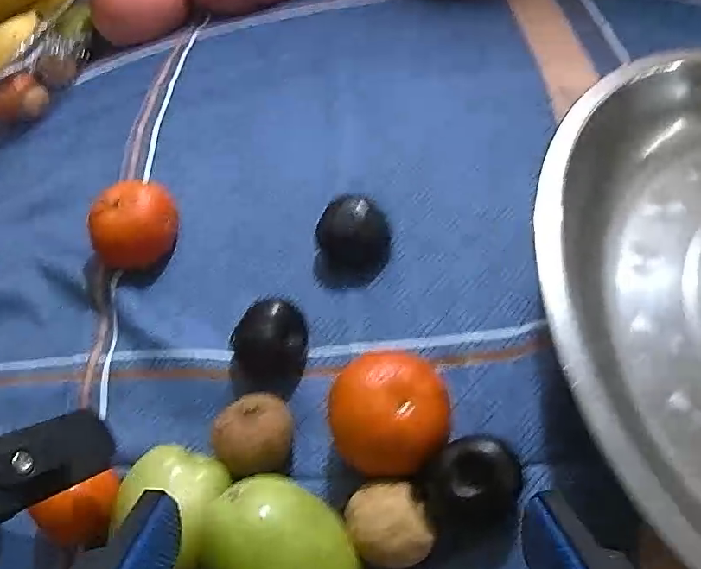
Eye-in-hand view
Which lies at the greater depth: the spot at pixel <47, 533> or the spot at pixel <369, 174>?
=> spot at pixel <369, 174>
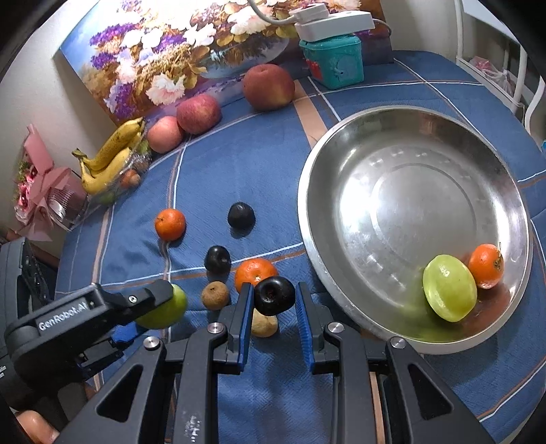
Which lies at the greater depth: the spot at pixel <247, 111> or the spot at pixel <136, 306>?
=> spot at pixel <247, 111>
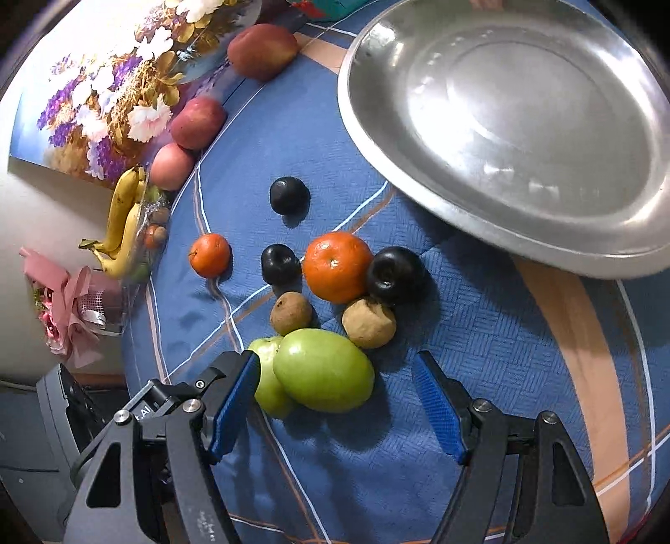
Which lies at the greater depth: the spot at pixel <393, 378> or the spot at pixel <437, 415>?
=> spot at pixel <393, 378>
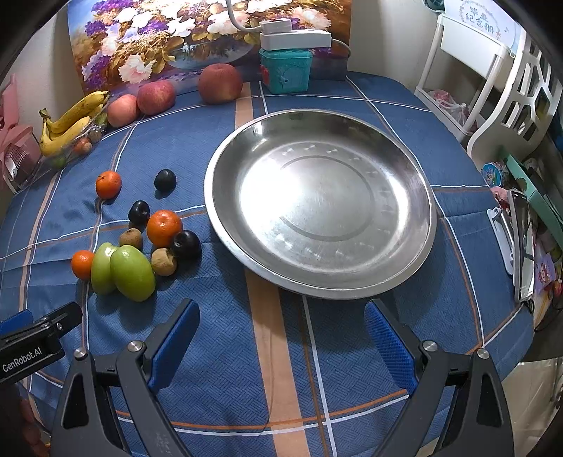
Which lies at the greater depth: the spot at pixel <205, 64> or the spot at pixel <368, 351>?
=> spot at pixel <205, 64>
